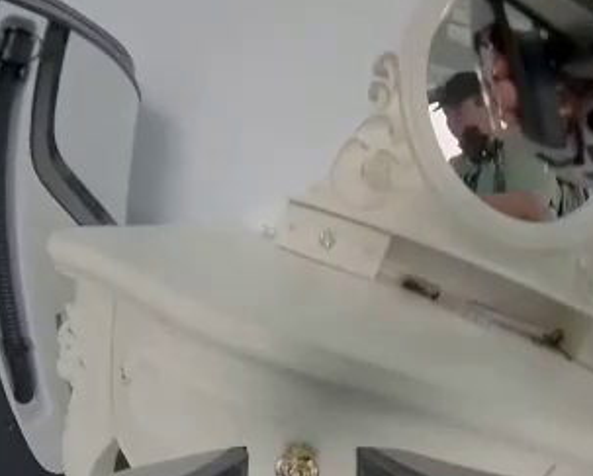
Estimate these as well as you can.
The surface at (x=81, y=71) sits 36.7 cm from the camera.
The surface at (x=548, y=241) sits 46.5 cm from the camera.
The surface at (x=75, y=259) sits 22.2 cm from the camera.
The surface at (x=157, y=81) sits 70.9 cm from the camera.
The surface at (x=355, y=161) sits 56.1 cm from the camera.
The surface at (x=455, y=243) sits 51.4 cm from the camera.
